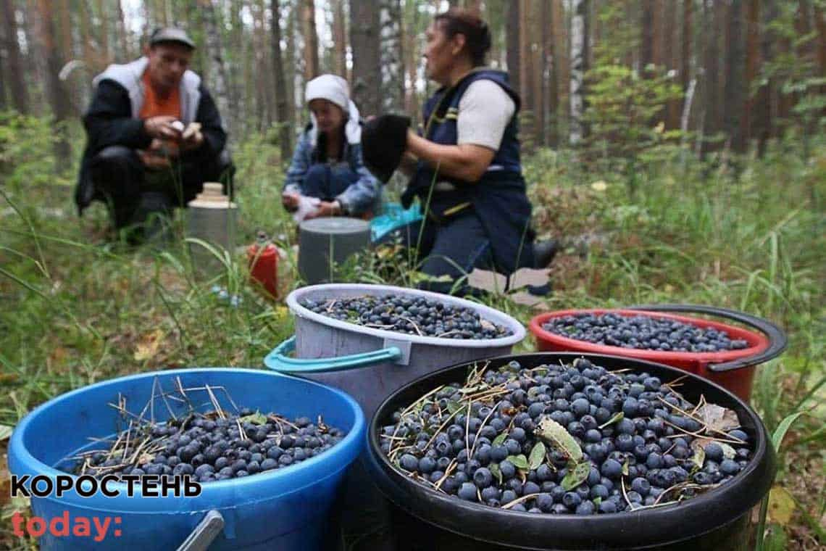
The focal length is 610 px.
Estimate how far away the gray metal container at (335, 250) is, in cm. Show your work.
Opposite edges: (298, 241), (370, 241)
Actual span ≈ 31.3 cm
Apparent span = 370 − 298 = 72 px
Depth = focal length × actual span ÷ apparent span = 610 × 31.3 ÷ 72 = 265.2 cm
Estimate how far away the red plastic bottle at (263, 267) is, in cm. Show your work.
Opposite edges: (266, 235), (265, 292)
Actual span ≈ 23.5 cm
Apparent span = √((266 − 265)² + (292 − 235)²) = 57 px
Depth = focal length × actual span ÷ apparent span = 610 × 23.5 ÷ 57 = 251.5 cm
